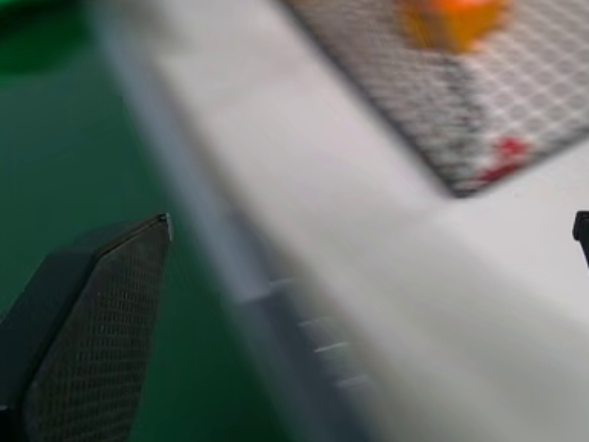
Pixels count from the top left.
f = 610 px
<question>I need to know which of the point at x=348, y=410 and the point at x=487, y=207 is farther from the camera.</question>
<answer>point at x=487, y=207</answer>
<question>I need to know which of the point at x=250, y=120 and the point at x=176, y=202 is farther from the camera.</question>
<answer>point at x=250, y=120</answer>
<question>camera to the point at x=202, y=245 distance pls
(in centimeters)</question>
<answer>18.9</answer>
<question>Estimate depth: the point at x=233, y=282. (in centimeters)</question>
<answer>17.5</answer>
